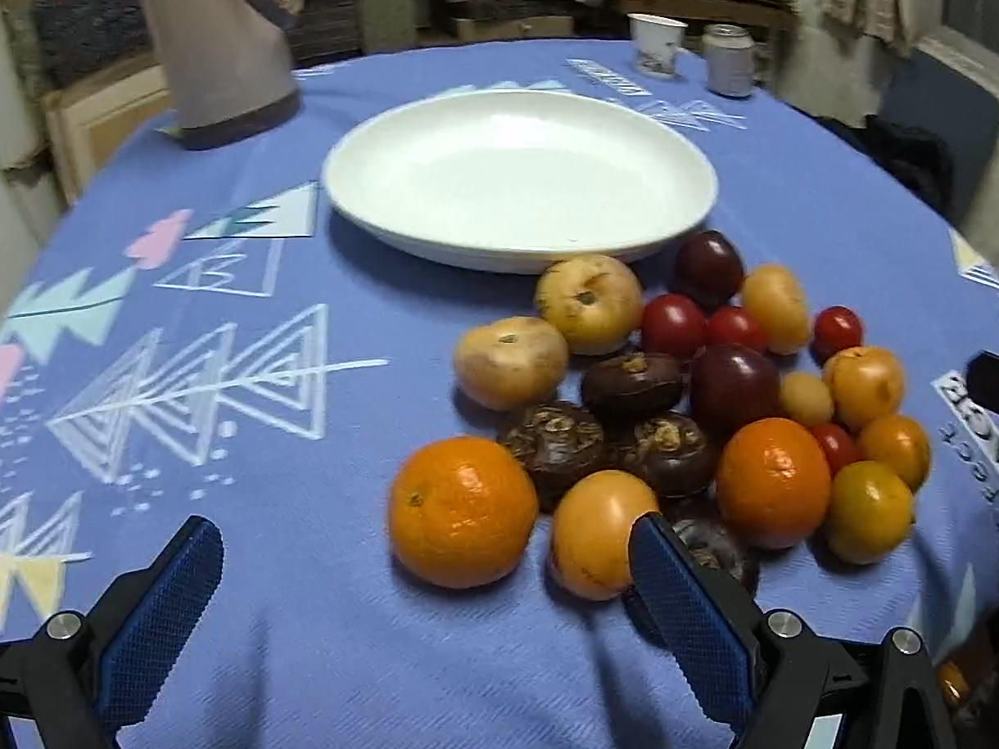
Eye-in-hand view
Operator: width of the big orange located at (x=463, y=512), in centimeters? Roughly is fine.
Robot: It measures about 5 cm.
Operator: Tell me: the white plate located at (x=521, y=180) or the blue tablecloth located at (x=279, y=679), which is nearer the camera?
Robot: The blue tablecloth is nearer the lens.
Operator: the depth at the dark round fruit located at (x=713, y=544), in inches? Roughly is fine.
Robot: Somewhere near 5 in.
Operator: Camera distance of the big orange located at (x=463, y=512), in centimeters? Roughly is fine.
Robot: 14 cm from the camera.
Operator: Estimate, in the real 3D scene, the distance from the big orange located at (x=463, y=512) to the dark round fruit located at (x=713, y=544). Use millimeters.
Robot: Best guess: 81 mm.
